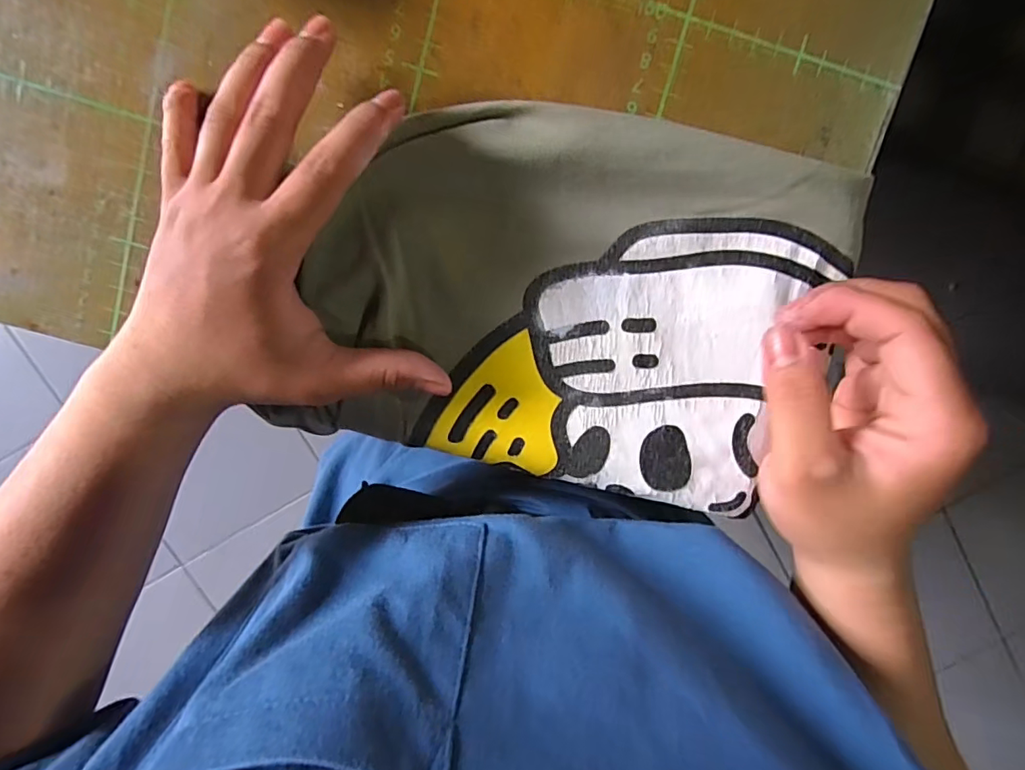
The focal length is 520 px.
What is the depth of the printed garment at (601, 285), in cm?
22.6
